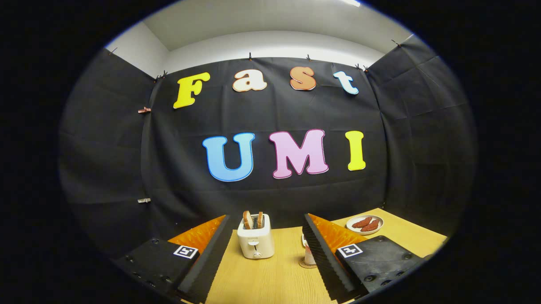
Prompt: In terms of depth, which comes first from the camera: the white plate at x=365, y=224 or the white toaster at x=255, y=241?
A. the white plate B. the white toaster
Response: B

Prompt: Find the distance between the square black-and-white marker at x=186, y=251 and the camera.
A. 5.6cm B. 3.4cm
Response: A

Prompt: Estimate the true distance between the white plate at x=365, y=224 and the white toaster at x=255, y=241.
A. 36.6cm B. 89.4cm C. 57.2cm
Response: C

